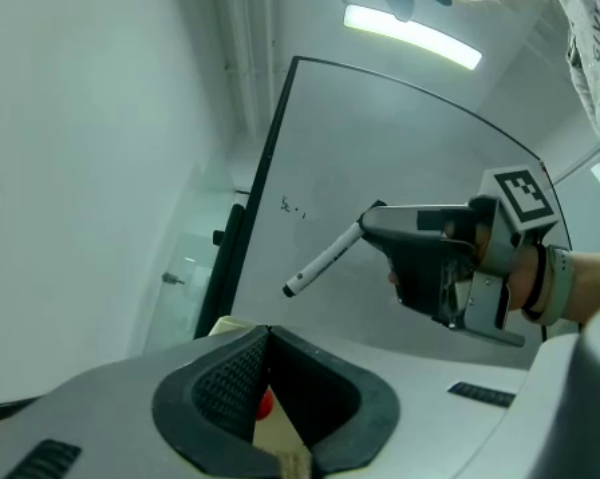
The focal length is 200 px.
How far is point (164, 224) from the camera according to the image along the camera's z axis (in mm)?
1574

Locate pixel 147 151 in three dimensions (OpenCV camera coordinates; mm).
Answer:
(-1150, -680, 1204)

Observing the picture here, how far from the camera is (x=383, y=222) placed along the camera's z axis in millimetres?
196

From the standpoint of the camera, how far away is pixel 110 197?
0.956 metres

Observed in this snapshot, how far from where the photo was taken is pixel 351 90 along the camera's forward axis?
498 mm

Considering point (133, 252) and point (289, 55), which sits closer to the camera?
point (133, 252)

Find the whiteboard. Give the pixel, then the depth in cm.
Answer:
(374,158), 41.8 cm

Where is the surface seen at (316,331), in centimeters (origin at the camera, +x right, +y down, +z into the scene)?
(2.7, 13.8, 29.4)

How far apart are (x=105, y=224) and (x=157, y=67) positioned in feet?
4.138

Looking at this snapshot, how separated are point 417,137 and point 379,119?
0.110m

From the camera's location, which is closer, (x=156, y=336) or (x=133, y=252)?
(x=133, y=252)

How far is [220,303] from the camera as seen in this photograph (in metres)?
0.279

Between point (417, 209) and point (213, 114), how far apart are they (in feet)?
8.548

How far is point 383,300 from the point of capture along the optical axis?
32.5 cm

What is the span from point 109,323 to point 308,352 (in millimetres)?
1779

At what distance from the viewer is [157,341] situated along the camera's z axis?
152.8cm

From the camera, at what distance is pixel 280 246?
1.063 feet

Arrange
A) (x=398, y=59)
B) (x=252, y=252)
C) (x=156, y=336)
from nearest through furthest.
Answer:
1. (x=252, y=252)
2. (x=156, y=336)
3. (x=398, y=59)
